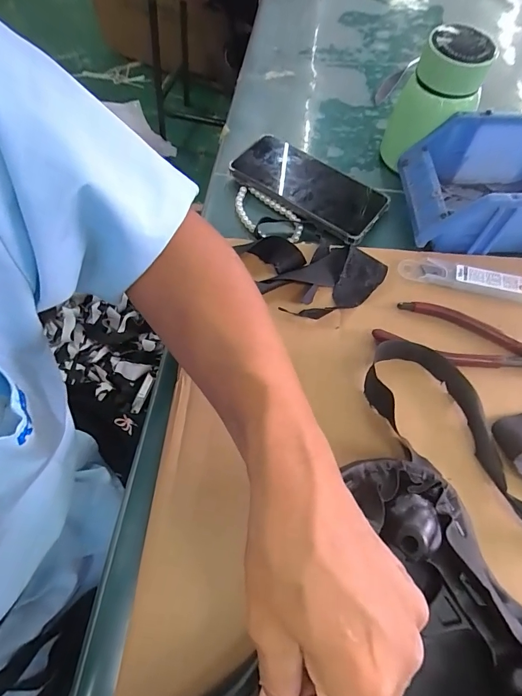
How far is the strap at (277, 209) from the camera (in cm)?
38.0
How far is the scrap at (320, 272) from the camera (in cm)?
33.7
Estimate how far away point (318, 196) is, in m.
0.387
